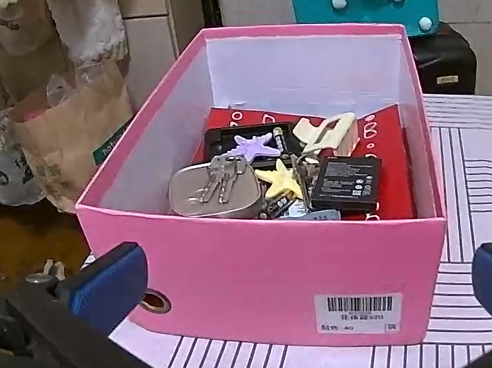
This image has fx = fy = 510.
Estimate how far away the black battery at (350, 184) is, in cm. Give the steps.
True size ≈ 4.9 cm
Endpoints: (315, 184), (378, 184)
Apparent size = 378 − 315 = 63 px
Distance = focal length × true size ÷ apparent size = 510 × 4.9 ÷ 63 = 39.7 cm
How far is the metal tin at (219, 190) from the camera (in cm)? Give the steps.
True size ≈ 7.5 cm
Endpoints: (169, 189), (260, 192)
Apparent size = √((260 − 169)² + (192 − 189)²) = 91 px
Distance = focal length × true size ÷ apparent size = 510 × 7.5 ÷ 91 = 42.0 cm
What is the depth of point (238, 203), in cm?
38.3
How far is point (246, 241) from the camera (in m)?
0.256
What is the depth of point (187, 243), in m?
0.262
